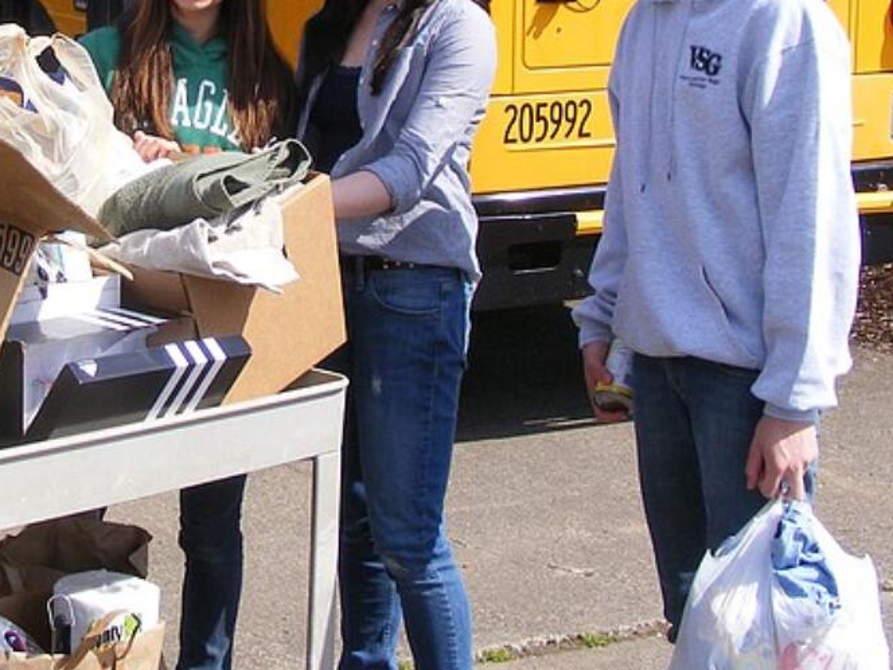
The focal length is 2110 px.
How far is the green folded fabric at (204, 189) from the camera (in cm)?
334.2
